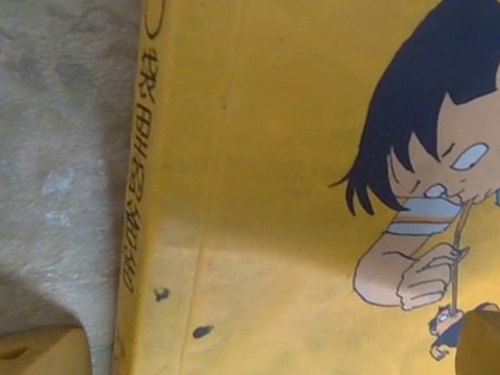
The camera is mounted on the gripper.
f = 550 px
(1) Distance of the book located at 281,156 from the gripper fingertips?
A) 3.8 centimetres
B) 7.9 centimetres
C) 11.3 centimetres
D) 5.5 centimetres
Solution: A) 3.8 centimetres
